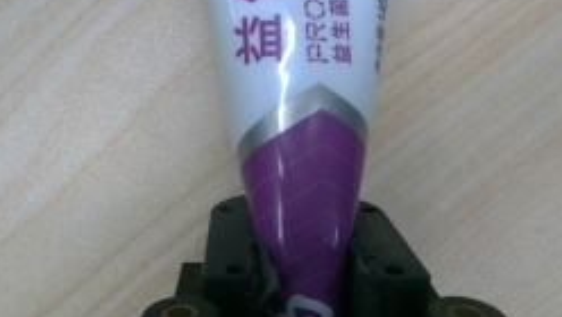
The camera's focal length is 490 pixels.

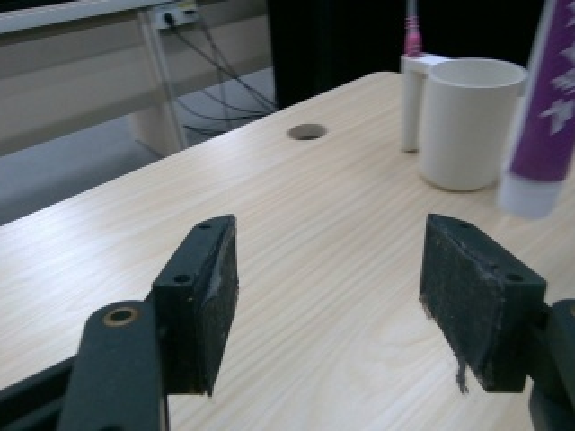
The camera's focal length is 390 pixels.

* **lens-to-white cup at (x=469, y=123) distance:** 306mm
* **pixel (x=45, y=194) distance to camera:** 1715mm
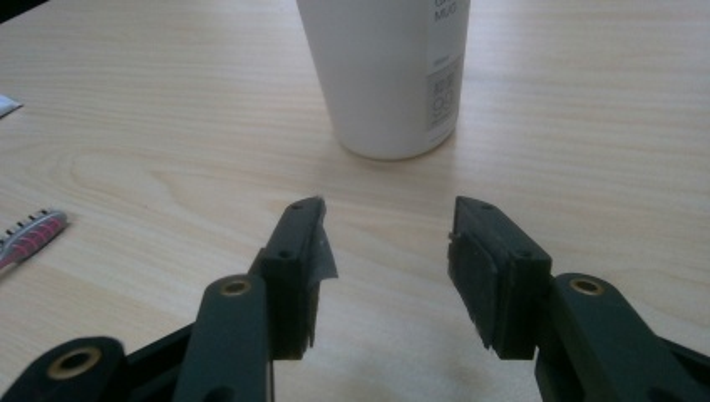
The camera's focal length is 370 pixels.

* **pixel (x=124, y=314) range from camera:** 162mm
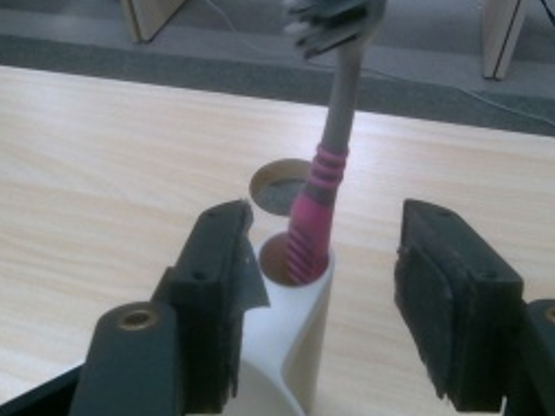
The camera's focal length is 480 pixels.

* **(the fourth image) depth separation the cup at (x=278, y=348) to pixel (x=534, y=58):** 1418mm
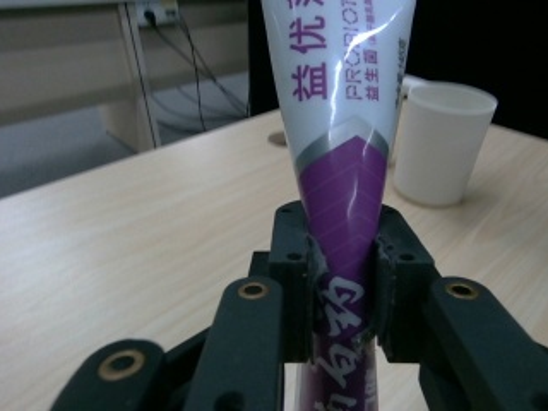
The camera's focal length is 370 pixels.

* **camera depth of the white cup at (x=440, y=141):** 305mm
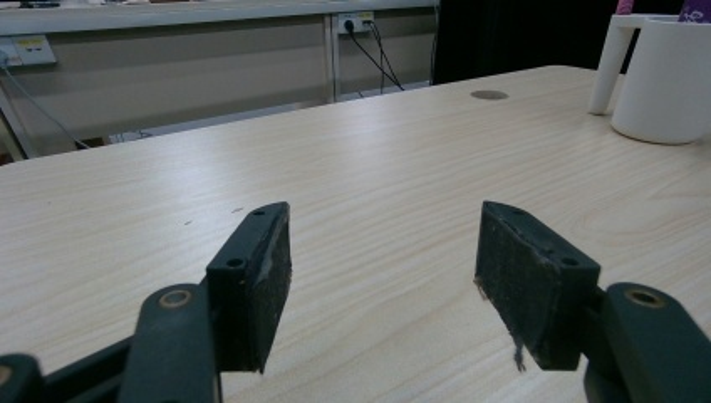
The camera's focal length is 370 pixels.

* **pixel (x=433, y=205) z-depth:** 248mm
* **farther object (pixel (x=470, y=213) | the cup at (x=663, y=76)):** the cup at (x=663, y=76)
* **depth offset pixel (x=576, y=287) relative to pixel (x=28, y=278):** -129mm
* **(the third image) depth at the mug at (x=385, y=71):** 148mm
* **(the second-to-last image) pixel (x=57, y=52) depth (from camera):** 1300mm
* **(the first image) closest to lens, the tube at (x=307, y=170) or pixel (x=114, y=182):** the tube at (x=307, y=170)
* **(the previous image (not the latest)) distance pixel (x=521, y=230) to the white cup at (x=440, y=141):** 113mm
